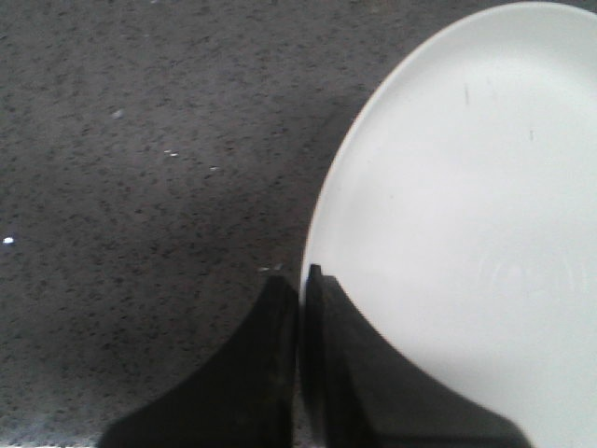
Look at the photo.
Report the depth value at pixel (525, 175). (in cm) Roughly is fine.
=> about 17 cm
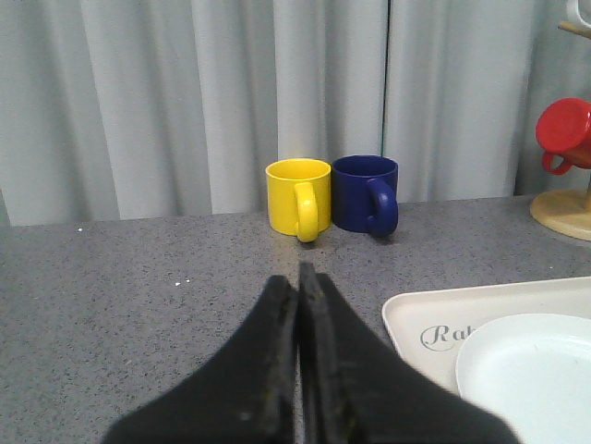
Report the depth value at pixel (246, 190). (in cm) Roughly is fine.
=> about 68 cm
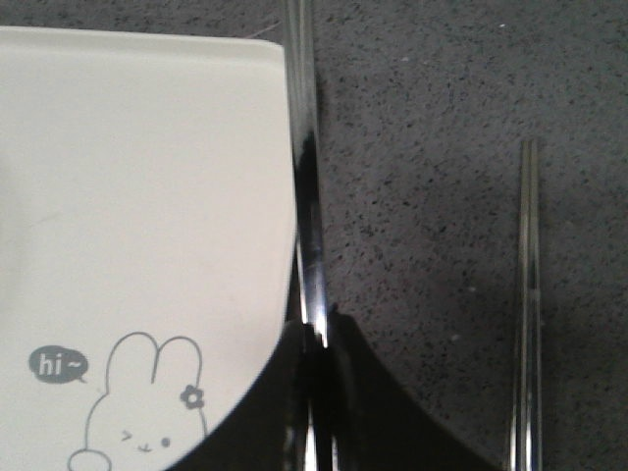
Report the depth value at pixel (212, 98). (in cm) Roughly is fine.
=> about 26 cm
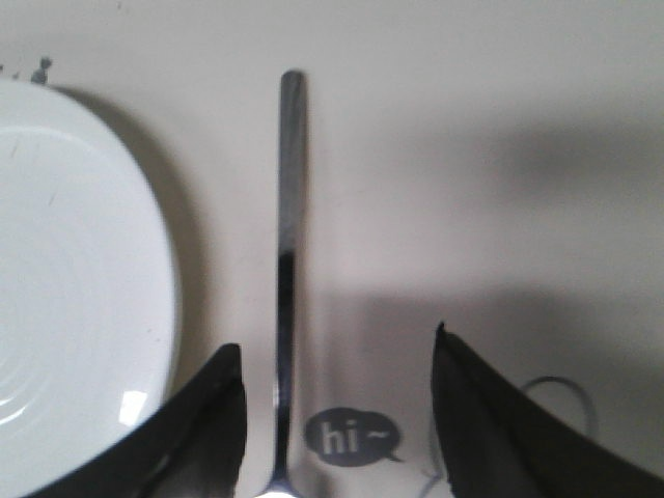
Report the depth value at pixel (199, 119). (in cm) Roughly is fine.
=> about 20 cm
